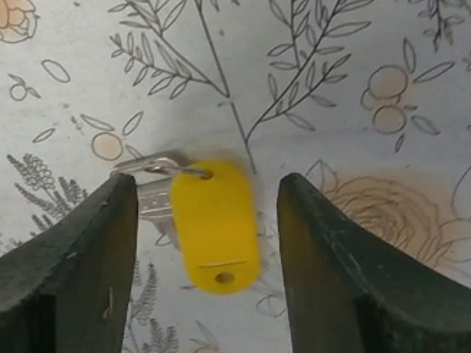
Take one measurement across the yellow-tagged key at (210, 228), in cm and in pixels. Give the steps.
Real span ≈ 2.2 cm
Edge pixels: (177, 234), (255, 220)
Apparent span = √((255 − 177)² + (234 − 220)²) = 79 px
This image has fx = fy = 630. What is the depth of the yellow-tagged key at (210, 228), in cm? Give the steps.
Depth = focal length × real span / apparent span = 630 × 2.2 / 79 = 17.5 cm
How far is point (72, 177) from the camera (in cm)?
18.2
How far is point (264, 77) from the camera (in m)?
0.155
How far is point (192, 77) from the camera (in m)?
0.159
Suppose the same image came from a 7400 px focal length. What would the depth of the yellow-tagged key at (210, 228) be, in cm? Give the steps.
Depth = focal length × real span / apparent span = 7400 × 2.2 / 79 = 206.1 cm
